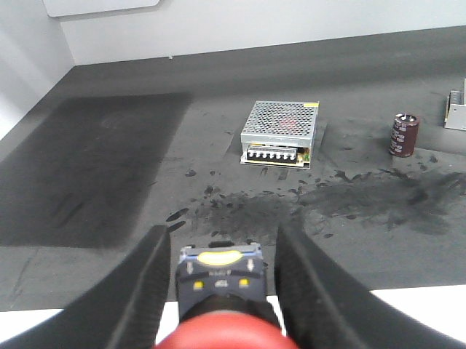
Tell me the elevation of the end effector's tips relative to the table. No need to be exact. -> Around 21 centimeters
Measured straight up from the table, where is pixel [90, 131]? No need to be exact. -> Around 0 centimeters
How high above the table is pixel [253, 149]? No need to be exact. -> Around 2 centimeters
